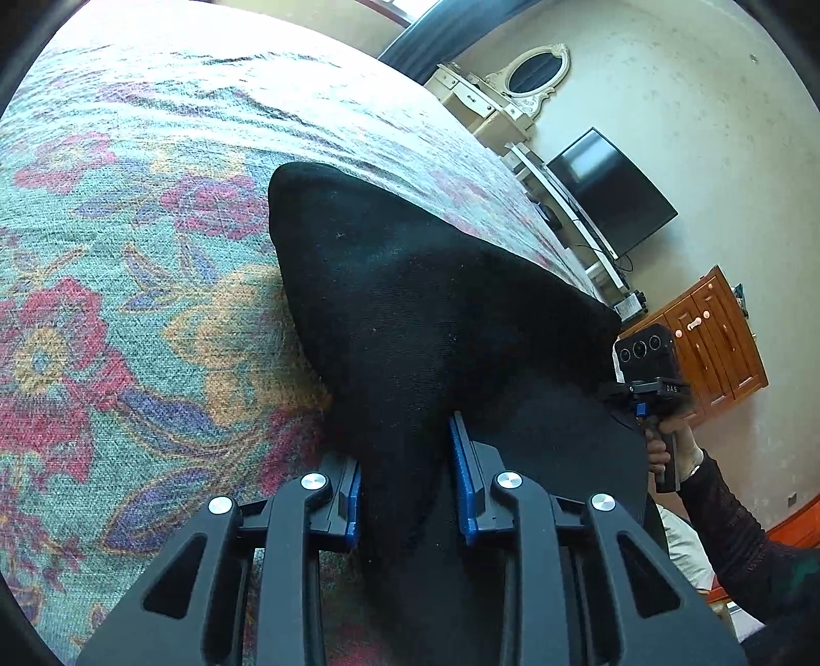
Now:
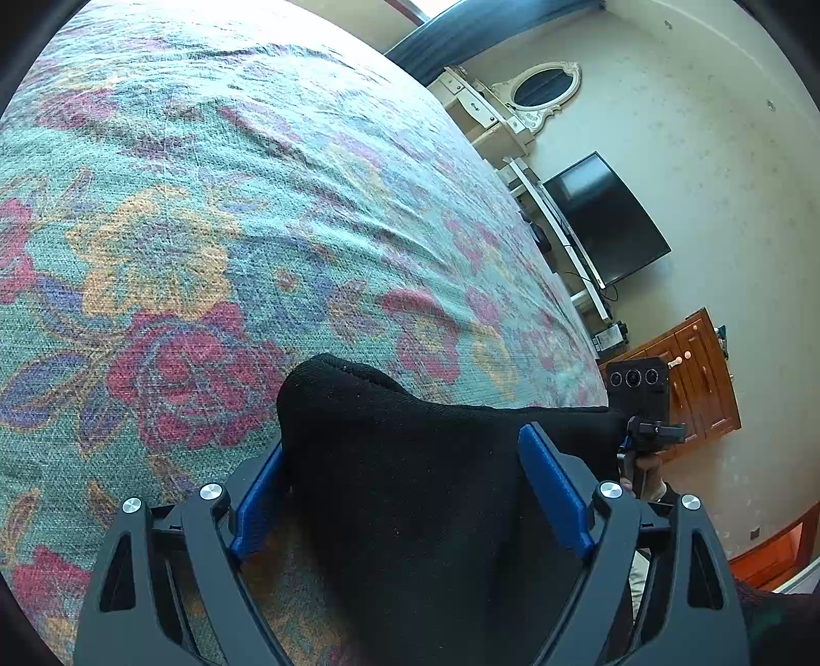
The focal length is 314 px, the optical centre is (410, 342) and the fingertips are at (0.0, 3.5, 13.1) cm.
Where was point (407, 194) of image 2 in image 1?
[390, 149]
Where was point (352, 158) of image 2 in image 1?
[341, 124]
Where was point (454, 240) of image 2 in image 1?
[437, 182]
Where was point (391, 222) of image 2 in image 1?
[372, 160]
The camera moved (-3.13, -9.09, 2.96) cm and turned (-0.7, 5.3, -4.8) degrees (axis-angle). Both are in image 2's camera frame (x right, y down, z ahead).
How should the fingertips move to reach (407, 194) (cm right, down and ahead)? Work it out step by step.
In image 1: (390, 149)
Lens distortion: too large to triangulate
Depth by eye ≈ 29.1 cm
Right of the camera ≈ -0.2 cm
Down from the camera ≈ -14.8 cm
From the fingertips = (right, down, depth) - fingertips = (-0.2, -14.8, 29.1) - (0.0, 3.5, 13.1) = (-0.2, -18.3, 16.0) cm
Would closing now pinch that exact spot? no
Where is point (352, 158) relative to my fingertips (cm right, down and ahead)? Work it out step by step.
In image 1: (341, 124)
Lens distortion: too large to triangulate
Depth by eye ≈ 24.6 cm
Right of the camera ≈ -5.2 cm
Down from the camera ≈ -16.7 cm
From the fingertips = (right, down, depth) - fingertips = (-5.2, -16.7, 24.6) - (0.0, 3.5, 13.1) = (-5.2, -20.2, 11.5) cm
Would closing now pinch that exact spot? no
